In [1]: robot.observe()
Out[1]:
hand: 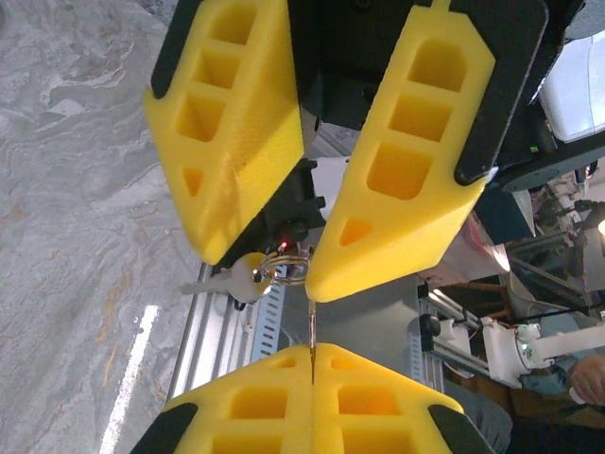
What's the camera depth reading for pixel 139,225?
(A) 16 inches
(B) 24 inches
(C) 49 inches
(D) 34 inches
(A)
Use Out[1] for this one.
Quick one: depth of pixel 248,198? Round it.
4 inches
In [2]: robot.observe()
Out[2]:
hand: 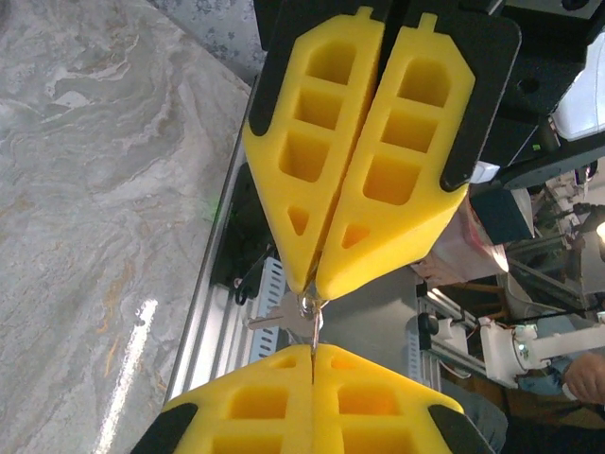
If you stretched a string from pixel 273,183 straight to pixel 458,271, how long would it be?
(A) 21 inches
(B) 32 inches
(B)
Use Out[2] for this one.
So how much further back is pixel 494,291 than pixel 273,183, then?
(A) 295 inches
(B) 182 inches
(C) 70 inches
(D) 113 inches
(D)
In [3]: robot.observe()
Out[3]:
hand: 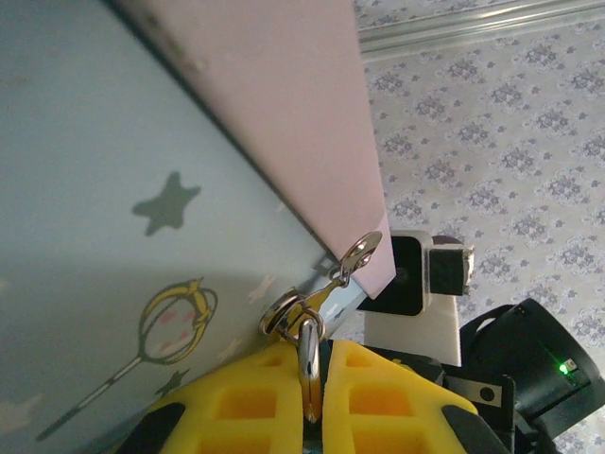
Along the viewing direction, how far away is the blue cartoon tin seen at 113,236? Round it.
2 inches
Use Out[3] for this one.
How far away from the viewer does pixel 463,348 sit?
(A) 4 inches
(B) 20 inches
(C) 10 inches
(C)
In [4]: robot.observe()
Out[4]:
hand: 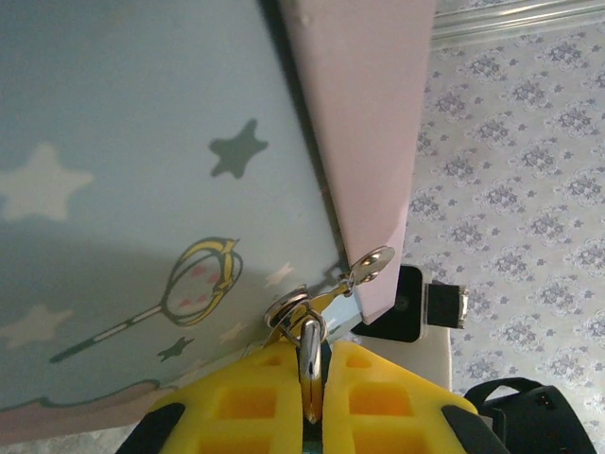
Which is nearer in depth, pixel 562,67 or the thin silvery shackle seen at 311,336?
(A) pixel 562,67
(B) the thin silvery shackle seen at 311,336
(B)
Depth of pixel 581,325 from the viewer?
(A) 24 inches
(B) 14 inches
(A)
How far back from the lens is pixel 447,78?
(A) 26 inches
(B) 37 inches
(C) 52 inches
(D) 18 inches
(A)
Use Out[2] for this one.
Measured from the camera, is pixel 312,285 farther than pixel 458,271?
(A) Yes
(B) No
(B)
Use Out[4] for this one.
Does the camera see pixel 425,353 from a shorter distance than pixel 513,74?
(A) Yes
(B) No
(A)
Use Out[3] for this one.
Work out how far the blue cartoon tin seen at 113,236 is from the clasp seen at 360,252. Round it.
3 inches
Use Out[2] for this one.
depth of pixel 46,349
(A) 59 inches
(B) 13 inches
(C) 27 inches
(B)
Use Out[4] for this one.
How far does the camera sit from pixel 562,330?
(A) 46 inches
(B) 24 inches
(B)
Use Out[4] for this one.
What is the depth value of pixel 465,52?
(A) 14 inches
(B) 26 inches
(B)
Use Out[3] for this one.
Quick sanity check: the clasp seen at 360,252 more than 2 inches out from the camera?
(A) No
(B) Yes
(B)
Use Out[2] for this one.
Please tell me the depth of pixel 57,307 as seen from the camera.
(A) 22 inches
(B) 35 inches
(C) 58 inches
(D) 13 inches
(D)
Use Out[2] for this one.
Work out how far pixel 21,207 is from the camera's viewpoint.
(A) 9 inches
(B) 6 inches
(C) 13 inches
(C)
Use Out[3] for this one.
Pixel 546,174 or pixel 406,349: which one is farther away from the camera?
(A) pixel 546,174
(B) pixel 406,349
(A)
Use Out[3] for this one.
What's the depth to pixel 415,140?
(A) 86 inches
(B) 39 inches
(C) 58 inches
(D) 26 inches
(D)
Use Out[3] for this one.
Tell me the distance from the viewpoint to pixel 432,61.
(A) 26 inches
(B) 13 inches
(A)
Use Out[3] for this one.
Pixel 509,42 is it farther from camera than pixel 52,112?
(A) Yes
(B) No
(A)
